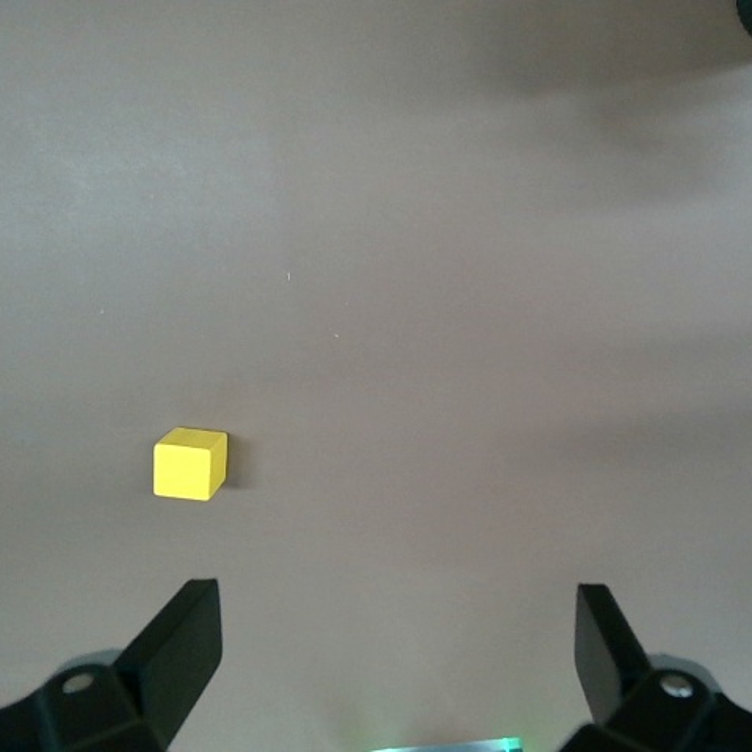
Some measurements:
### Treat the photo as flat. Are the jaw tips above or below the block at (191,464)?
below

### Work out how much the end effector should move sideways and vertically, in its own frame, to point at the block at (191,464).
left 20.8 cm, then down 5.8 cm

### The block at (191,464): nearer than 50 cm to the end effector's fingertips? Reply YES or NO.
YES

